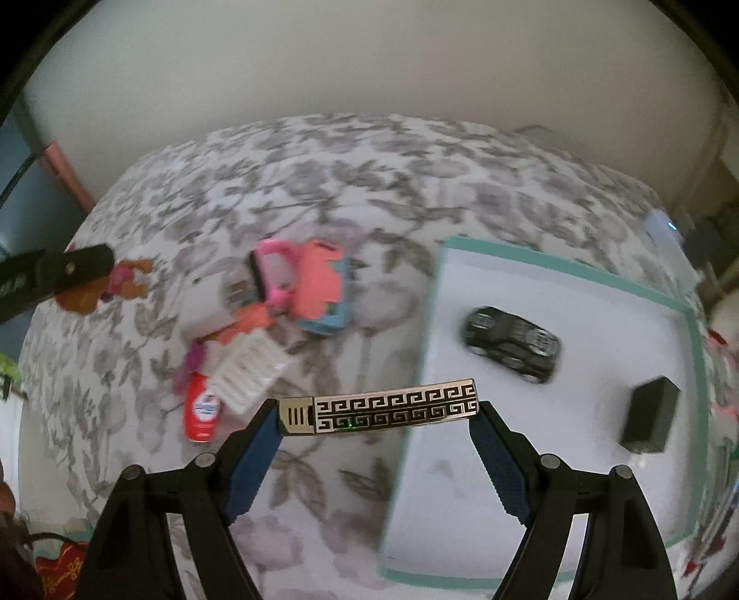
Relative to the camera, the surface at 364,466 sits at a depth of 16.6 centimetres.
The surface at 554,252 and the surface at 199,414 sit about 32.6 centimetres from each other.
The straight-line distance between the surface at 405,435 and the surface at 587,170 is 43.4 centimetres.
